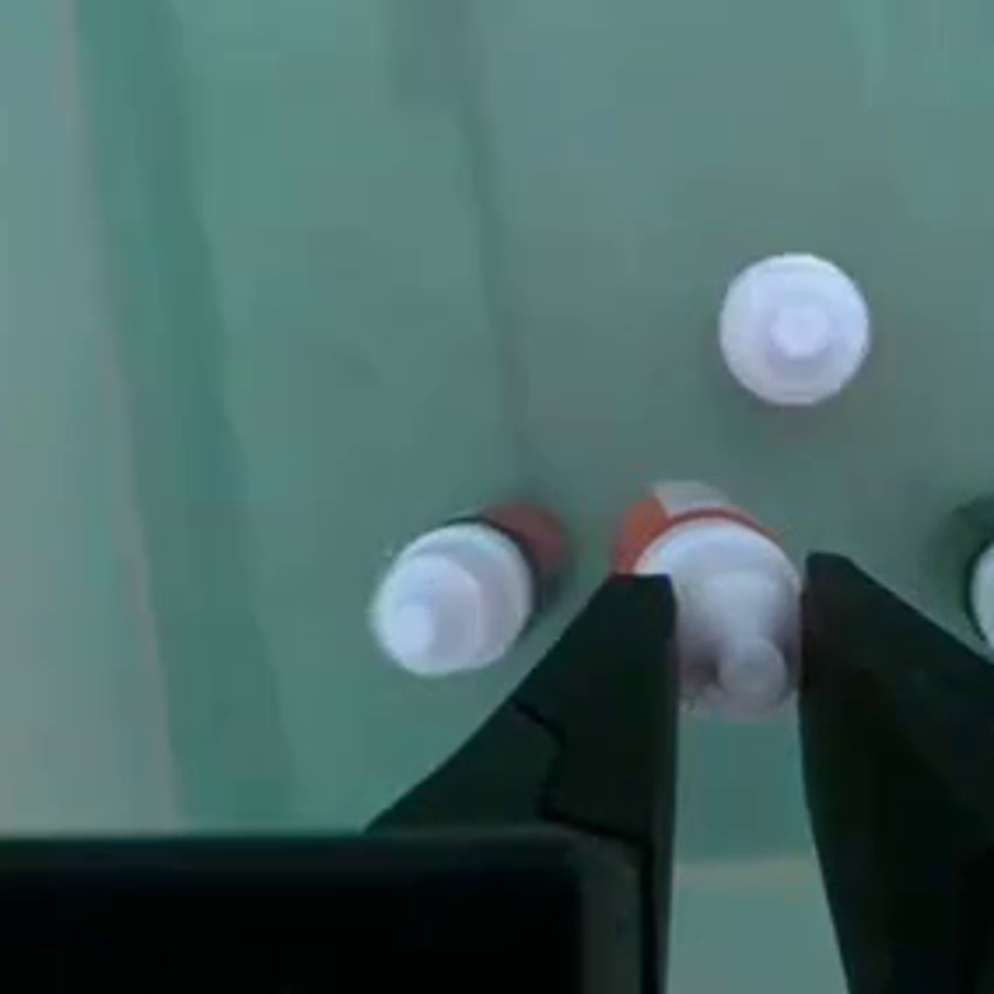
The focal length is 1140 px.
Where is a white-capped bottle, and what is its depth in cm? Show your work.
Pixel: (463, 589)
Endpoints: (423, 537), (519, 633)
Span in pixels = √((519 − 423)² + (633 − 537)²) = 136 px
Physical span ≈ 1.6 cm
Distance from the camera = focal length × physical span / span in pixels = 1140 × 1.6 / 136 = 13.4 cm
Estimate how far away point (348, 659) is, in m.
0.172
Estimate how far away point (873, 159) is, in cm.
16.1
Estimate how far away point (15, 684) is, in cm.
17.9
